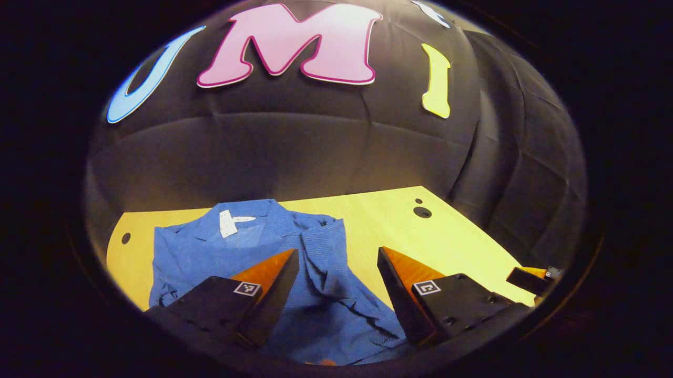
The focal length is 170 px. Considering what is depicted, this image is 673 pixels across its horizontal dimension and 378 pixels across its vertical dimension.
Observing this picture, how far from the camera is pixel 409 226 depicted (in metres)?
0.38

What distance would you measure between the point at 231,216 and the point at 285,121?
264 millimetres

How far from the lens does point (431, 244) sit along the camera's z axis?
32.2cm

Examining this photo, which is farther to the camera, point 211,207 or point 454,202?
point 454,202

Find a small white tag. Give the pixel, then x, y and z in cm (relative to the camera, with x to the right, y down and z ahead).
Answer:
[228,223], at (-22.5, 7.6, 29.8)

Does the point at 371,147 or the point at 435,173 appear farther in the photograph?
the point at 435,173

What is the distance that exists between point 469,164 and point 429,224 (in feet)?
1.96

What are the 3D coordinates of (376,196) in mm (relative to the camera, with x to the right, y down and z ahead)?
(124, 15, 496)

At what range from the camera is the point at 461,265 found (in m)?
0.26

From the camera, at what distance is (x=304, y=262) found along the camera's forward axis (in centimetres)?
24.6

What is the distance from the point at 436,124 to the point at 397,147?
0.20 m

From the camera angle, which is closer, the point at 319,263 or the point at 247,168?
the point at 319,263

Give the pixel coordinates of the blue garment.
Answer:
[312, 294]

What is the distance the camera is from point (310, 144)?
1.212 feet

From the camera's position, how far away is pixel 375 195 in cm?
50.2

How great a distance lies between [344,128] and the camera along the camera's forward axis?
373 mm

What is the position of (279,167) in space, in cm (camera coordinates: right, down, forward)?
(-13.0, -6.6, 37.6)

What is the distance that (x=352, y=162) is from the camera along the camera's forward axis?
1.425ft

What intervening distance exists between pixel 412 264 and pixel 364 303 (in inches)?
5.66
